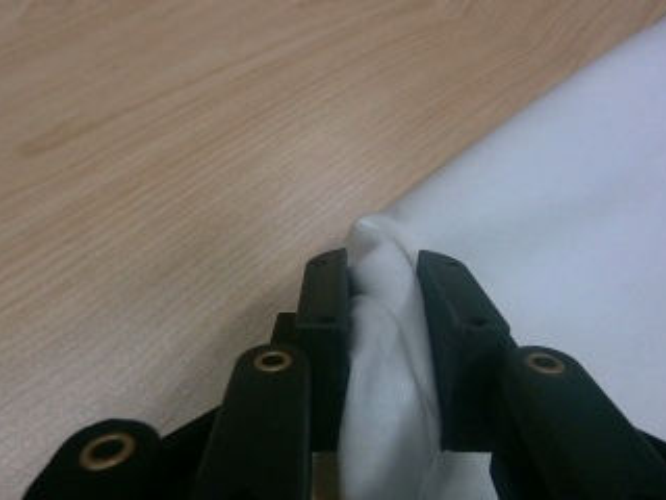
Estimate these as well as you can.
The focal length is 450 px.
estimated 3D distance, pixel (248, 242) to pixel (34, 276) (cm): 5.7
less depth (pixel (248, 242) vs pixel (329, 290)): pixel (329, 290)
pixel (329, 290) distance from pixel (639, 205) (cm): 11.0
depth of pixel (542, 201) (cm): 12.8
pixel (86, 361) depth (cm): 11.0
3D distance between pixel (290, 255) and pixel (542, 201) (cm): 7.3
pixel (290, 255) camera depth (cm): 12.9
sensor-to-pixel (34, 276) distance (cm): 11.9
